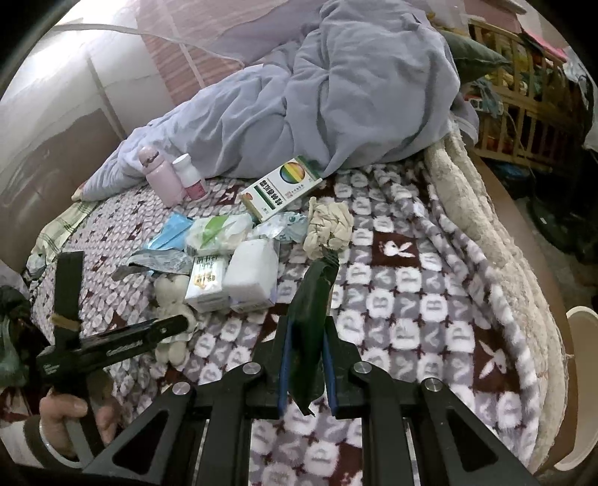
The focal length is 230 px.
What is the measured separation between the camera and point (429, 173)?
0.246m

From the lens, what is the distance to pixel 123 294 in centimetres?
31.8

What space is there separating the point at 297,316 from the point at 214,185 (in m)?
0.482

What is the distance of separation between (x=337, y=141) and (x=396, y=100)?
10.0 centimetres

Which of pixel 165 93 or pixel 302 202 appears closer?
pixel 302 202

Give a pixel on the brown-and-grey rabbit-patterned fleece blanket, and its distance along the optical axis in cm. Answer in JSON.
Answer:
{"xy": [430, 318], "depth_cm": 16.9}

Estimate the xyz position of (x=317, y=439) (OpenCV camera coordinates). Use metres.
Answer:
(0.012, 0.125, 0.131)

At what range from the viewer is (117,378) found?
210mm

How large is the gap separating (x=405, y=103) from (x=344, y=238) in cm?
19.6

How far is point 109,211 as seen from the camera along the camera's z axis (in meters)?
0.695

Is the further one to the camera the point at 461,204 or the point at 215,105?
the point at 215,105

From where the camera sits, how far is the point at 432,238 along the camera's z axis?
216 millimetres

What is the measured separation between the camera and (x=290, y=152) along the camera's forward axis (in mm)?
317

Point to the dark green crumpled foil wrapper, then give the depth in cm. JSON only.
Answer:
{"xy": [310, 318], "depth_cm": 10.4}

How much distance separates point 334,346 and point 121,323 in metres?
0.361

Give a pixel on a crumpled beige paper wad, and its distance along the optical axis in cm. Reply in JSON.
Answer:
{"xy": [329, 224], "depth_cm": 23.4}

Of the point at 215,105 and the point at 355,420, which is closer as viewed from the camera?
the point at 355,420

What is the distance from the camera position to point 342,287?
0.218 meters

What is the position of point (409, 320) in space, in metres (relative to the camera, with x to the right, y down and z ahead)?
(0.091, 0.046, 0.175)

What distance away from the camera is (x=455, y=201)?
20.0 centimetres
